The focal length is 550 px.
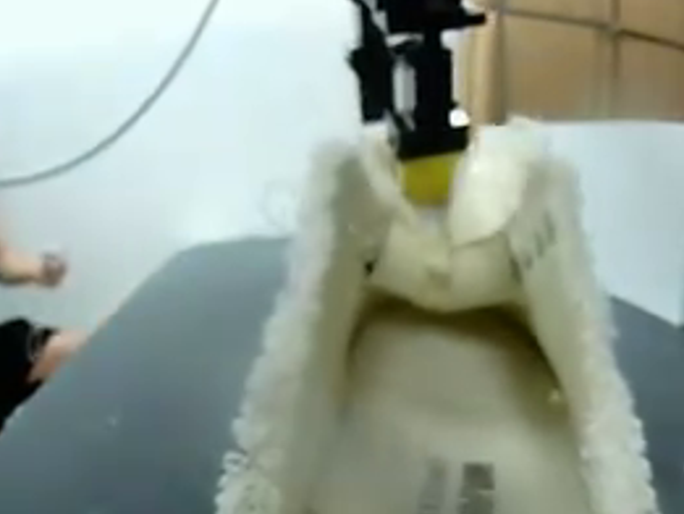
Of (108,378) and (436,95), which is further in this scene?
(108,378)

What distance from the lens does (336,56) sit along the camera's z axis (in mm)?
1476

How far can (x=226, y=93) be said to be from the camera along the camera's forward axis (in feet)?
4.901

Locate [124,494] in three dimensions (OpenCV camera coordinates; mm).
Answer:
(-77, 74, 167)

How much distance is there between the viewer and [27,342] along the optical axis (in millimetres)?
1239

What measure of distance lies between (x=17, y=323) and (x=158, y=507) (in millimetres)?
1361

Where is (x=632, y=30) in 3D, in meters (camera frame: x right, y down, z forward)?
(0.789, -0.718, 1.384)

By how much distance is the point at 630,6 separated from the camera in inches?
54.15

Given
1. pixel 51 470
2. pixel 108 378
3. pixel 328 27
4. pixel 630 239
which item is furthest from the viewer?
pixel 328 27

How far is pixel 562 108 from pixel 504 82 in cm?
17.6

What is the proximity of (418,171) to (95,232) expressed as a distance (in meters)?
1.541

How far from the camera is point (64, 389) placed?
0.264 metres

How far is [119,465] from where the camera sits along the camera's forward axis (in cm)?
18.6

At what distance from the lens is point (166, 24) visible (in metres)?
1.448

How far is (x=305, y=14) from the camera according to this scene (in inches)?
57.33

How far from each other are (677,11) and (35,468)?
1850 mm

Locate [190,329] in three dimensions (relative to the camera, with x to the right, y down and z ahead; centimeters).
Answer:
(-9.9, 4.2, 34.9)

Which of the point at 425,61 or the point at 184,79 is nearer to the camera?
the point at 425,61

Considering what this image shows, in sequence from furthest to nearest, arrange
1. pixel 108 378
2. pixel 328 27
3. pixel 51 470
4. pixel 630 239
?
pixel 328 27 → pixel 630 239 → pixel 108 378 → pixel 51 470

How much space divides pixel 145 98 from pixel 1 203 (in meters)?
0.571

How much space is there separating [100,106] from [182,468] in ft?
5.100

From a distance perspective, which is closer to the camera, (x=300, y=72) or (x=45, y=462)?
(x=45, y=462)

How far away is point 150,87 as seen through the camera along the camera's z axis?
4.860 feet
